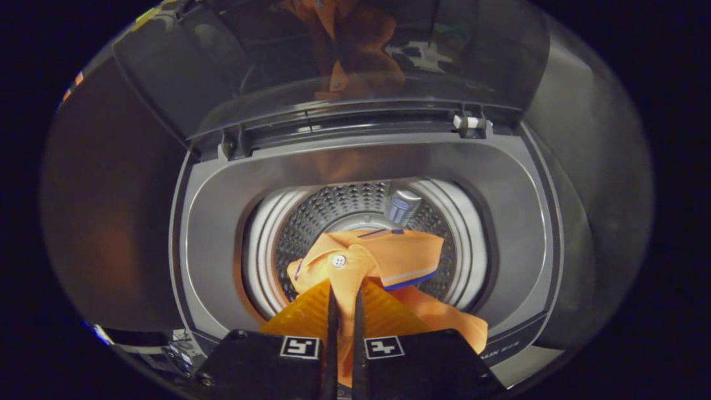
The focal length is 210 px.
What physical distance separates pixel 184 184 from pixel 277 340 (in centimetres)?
19.2

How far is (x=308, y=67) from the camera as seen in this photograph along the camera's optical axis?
0.377 feet

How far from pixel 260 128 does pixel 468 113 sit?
7.30 inches

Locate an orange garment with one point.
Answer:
(382, 258)

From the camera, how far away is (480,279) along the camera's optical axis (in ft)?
0.605

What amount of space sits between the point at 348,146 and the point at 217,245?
16.9 cm

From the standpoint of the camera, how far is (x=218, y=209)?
180 mm

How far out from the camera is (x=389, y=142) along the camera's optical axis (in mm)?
160

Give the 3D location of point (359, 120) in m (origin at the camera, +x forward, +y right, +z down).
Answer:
(0.165, 0.004, -0.078)

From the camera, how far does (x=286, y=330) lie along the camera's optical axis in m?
0.078

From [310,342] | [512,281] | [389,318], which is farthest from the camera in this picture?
[512,281]

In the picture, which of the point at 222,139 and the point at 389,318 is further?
the point at 222,139

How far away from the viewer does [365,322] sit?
0.294ft

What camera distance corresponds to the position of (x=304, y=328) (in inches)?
3.20

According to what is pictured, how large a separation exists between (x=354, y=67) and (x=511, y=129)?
6.68 inches

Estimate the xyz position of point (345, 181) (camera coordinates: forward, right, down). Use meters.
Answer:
(0.210, -0.010, -0.021)

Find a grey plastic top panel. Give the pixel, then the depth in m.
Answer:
(214, 223), 0.175 m

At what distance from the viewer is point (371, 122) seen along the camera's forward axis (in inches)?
6.56

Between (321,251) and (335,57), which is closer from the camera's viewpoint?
(335,57)
